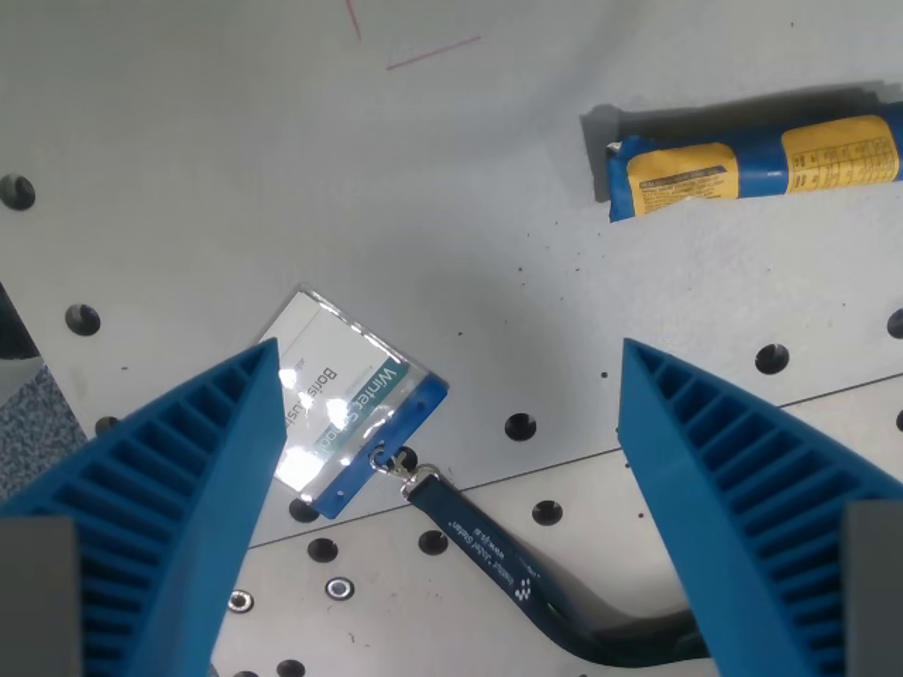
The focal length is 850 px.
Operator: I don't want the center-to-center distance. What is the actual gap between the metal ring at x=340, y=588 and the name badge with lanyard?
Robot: 0.069 m
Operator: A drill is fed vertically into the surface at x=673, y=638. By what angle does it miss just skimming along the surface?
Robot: 13 degrees
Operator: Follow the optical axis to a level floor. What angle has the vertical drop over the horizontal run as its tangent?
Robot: 67 degrees
